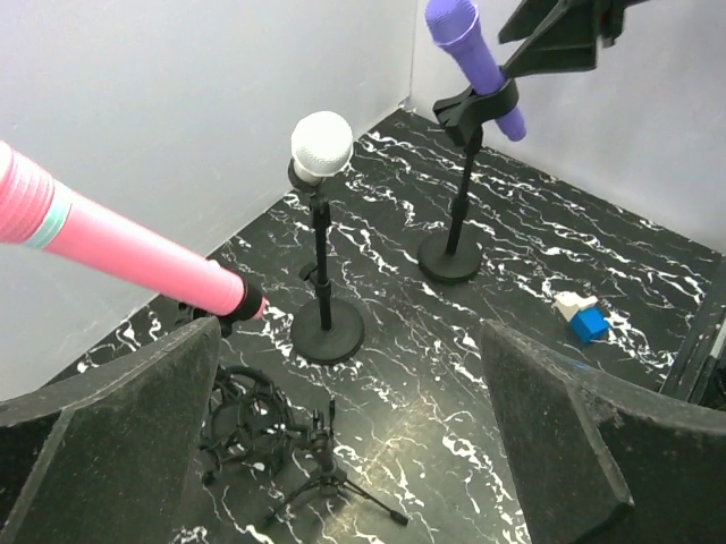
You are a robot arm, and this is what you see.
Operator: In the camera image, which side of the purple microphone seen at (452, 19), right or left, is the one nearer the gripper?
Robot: left
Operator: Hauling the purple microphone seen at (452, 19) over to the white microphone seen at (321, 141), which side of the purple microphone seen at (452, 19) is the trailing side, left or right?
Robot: right
